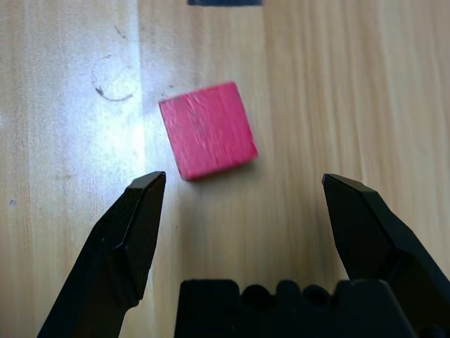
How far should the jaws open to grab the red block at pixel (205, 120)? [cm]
4.0 centimeters
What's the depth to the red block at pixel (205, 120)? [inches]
5.4 inches
